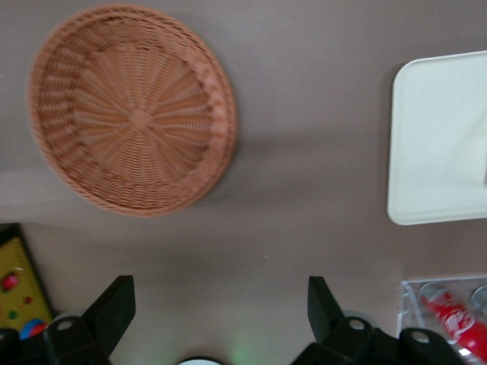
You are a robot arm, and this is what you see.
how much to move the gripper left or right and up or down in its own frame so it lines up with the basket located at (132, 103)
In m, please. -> left 0.16, then up 0.13
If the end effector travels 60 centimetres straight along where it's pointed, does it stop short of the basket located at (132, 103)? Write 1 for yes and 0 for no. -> 0
